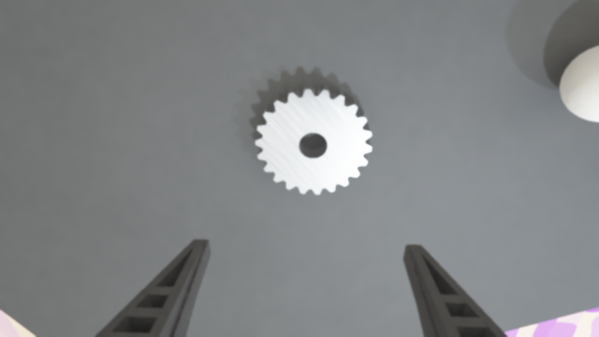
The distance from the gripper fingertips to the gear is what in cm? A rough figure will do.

8

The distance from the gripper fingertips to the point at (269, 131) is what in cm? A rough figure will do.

8

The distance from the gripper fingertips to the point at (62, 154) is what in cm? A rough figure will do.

16

